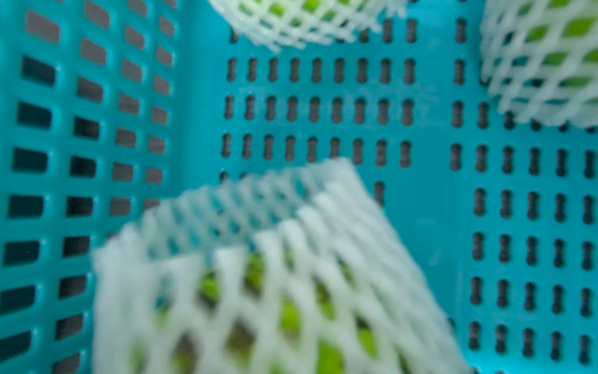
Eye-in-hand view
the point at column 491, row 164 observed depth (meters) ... 0.119
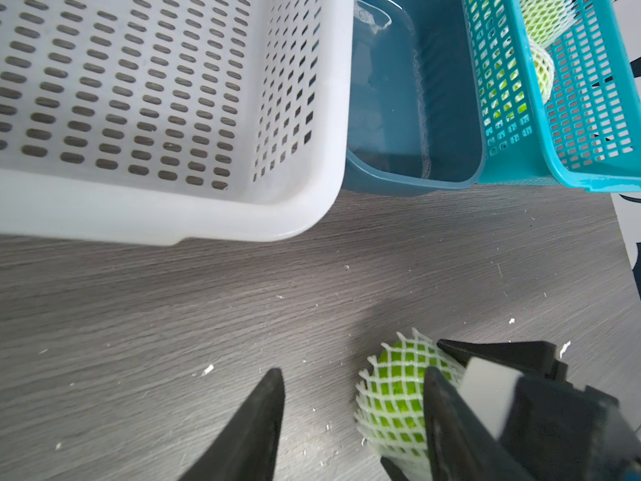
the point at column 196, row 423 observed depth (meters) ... 0.180
